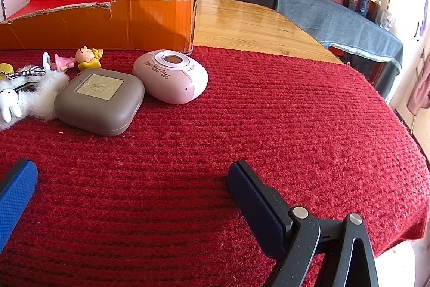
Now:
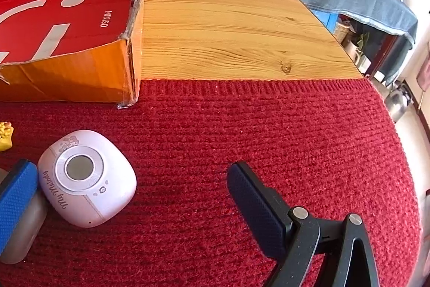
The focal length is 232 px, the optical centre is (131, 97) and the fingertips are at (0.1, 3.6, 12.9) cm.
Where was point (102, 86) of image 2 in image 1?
[175, 32]
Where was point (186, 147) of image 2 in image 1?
[231, 74]
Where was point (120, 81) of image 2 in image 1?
[186, 30]
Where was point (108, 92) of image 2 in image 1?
[176, 39]
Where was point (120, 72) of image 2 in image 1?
[187, 23]
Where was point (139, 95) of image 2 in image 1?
[192, 49]
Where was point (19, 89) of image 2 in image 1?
[113, 27]
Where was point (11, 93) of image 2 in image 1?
[100, 33]
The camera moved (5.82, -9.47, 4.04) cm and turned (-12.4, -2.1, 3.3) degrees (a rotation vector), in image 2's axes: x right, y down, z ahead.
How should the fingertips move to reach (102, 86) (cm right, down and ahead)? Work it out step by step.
Match in image 1: (175, 32)
Lens distortion: small
Corrected for the turn = (175, 32) rotated by (12.4, 2.1, -3.3) degrees = (183, -30)
Shift in y = -30 - 86 = -116 px
Pixels from centre = -30 - 97 = -127 px
Depth = (focal length × move down - pixels from centre × move ahead) / shift = (232 × (-9.47) - (-127) × 4.04) / (-116) = (-2197.04 - (-513.08)) / (-116) = -1683.96 / (-116) = 14.5 cm
Right of the camera = (x - centre x) × depth / focal length = (102 - 131) × 14.5 / 232 = -1.8 cm
Down from the camera = (y - centre y) × depth / focal length = (86 - 97) × 14.5 / 232 = -0.7 cm
Offset = (right, down, depth) - fingertips = (-1.8, -0.7, 14.5) - (0.1, 3.6, 12.9) = (-1.9, -4.3, 1.6) cm
Between the fingers? no
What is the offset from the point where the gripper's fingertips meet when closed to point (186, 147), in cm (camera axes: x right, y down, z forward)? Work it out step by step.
Match in image 1: (231, 74)
Lens distortion: small
Corrected for the turn = (231, 74) rotated by (12.4, 2.1, -3.3) degrees = (243, 14)
Shift in y = 14 - 147 = -133 px
Pixels from centre = 14 - 97 = -83 px
Depth = (focal length × move down - pixels from centre × move ahead) / shift = (232 × (-9.47) - (-83) × 4.04) / (-133) = (-2197.04 - (-335.32)) / (-133) = -1861.72 / (-133) = 14.0 cm
Right of the camera ≈ 3.5 cm
Down from the camera ≈ 3.1 cm
Offset = (right, down, depth) - fingertips = (3.5, 3.1, 14.0) - (0.1, 3.6, 12.9) = (3.4, -0.5, 1.1) cm
Between the fingers? maybe
